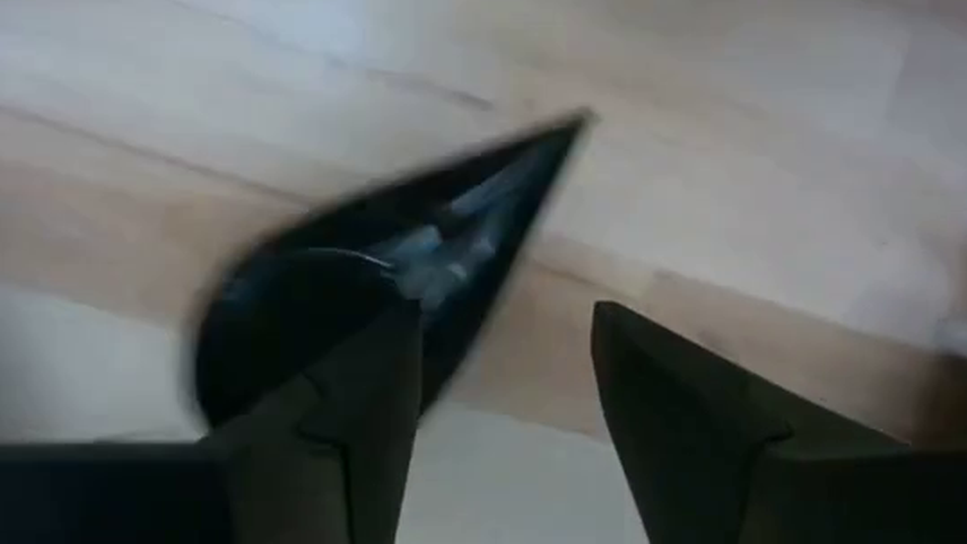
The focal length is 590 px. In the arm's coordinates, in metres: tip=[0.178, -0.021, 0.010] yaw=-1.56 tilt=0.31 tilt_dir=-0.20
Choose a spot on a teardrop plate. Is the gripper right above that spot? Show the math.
Teardrop plate: pixel (415, 230)
Spot straight below the gripper: (494, 302)
Gap right in the picture ≈ -0.017 m
Gap up in the picture ≈ 0.016 m
Picture right, in the arm's axes = (cos(yaw), sin(yaw)) = (cos(-1.56), sin(-1.56)) = (0.011, -1.000)
Picture up, in the arm's axes = (-sin(yaw), cos(yaw)) = (1.000, 0.011)
Move = gap right × picture right + gap up × picture up = -0.017 × (0.011, -1.000) + 0.016 × (1.000, 0.011) = (0.016, 0.017) m
New position = tip + move = (0.178, -0.021) + (0.016, 0.017) = (0.194, -0.004) m
Length of the move = √(0.016² + 0.017²) = 0.023 m
Lined up (within 0.02 m)? 0.023 ≥ 0.02, so no
